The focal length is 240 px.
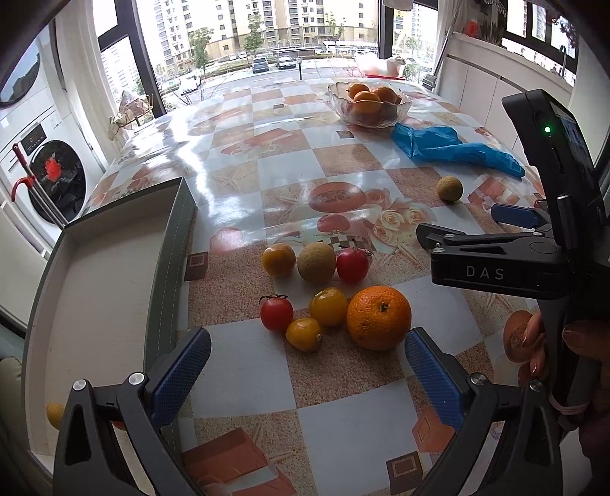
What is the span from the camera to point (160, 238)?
192mm

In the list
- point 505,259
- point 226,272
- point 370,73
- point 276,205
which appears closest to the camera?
point 505,259

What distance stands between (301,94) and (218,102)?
7.76 inches

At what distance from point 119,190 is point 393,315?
390 mm

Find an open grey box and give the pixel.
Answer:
(95, 290)

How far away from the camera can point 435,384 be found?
0.07 metres

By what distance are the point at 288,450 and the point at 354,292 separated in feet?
0.35

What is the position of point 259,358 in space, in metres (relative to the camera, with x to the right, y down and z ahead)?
(-0.029, 0.059, 0.132)

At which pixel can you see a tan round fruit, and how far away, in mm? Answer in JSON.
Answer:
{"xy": [316, 262], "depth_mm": 146}

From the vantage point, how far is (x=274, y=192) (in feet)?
0.71

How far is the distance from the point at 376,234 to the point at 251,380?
0.14 metres

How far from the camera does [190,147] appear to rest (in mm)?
299

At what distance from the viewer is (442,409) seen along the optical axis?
0.207 feet

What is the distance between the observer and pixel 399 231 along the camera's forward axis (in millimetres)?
181

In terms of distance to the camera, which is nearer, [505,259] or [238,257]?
[505,259]

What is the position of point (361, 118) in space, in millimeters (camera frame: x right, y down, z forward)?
(74, -193, 271)

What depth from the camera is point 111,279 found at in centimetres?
16.8

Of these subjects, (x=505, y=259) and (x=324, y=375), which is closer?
(x=505, y=259)

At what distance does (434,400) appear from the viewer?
7.0 centimetres
